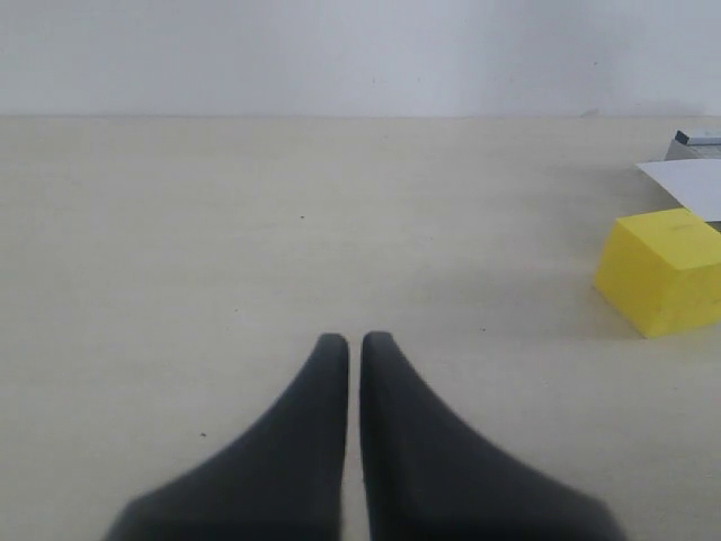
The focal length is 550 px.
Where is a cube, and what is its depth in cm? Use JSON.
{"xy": [666, 272], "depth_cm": 35.5}
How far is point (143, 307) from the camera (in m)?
0.393
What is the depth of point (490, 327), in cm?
38.8
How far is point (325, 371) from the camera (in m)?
0.096
